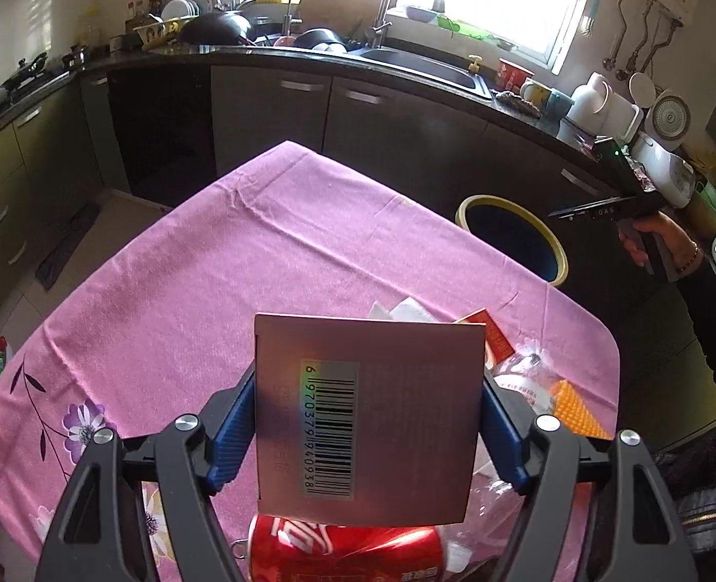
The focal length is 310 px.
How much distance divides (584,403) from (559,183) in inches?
25.95

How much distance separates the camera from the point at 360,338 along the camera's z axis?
97 millimetres

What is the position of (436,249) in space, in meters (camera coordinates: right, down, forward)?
(0.092, -0.049, 0.358)

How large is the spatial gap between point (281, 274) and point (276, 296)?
2.6 centimetres

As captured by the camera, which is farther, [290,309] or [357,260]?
[357,260]

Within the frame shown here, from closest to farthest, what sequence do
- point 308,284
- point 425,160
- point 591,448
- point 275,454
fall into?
1. point 591,448
2. point 275,454
3. point 308,284
4. point 425,160

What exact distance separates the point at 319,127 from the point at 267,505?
34.28 inches

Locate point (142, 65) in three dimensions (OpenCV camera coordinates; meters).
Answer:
(-0.761, -0.778, 0.667)

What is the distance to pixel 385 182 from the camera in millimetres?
858

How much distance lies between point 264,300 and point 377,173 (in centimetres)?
67.6

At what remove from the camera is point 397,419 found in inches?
3.66

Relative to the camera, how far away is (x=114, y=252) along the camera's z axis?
105.3 centimetres

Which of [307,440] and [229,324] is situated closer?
[307,440]

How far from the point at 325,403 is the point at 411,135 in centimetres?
78.2

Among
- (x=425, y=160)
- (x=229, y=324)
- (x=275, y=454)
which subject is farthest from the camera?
(x=425, y=160)

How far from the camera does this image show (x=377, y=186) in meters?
0.409

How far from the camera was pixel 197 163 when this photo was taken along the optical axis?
0.977 metres

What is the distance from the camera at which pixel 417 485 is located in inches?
3.49

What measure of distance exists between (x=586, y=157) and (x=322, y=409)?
0.867m

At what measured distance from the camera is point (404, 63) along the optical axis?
2.919ft

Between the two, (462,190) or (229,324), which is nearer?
(229,324)

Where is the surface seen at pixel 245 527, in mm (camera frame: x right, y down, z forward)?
(-79, 163, 158)

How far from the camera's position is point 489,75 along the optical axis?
88.8cm
